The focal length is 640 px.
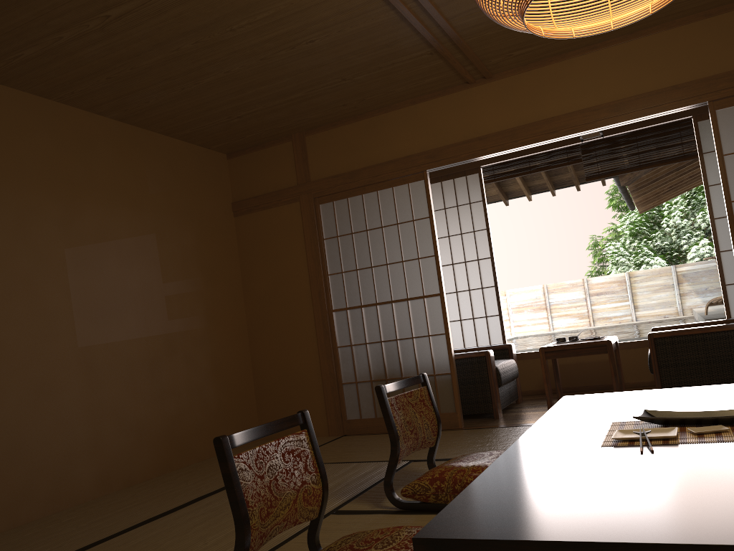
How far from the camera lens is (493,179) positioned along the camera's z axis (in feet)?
20.8

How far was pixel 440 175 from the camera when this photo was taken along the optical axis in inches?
255

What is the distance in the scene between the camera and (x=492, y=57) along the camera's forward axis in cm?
426

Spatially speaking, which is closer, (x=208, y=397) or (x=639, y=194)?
(x=208, y=397)

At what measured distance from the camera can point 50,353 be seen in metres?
3.75

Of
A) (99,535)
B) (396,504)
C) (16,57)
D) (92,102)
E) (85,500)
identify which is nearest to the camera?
(396,504)

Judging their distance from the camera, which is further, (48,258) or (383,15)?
(48,258)

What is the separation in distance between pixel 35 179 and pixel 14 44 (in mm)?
830

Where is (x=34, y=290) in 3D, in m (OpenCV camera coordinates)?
(-1.95, 0.01, 3.72)

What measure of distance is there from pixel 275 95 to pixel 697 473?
370cm

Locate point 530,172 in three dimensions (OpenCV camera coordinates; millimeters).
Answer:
(1584, -1123, 6175)

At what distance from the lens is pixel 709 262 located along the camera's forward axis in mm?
10820

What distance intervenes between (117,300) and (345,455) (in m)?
1.84

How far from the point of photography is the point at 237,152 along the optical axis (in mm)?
5541

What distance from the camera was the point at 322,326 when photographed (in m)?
5.15

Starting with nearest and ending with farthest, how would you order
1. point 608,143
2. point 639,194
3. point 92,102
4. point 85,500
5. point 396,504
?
point 396,504 < point 85,500 < point 92,102 < point 608,143 < point 639,194

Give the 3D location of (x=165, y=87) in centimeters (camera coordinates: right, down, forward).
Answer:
(-128, -128, 405)

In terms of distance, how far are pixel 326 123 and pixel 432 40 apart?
150 cm

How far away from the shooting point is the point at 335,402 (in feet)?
16.7

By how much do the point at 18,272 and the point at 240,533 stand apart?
103 inches

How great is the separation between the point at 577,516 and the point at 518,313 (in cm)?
1120

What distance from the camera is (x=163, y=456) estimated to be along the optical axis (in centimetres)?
442
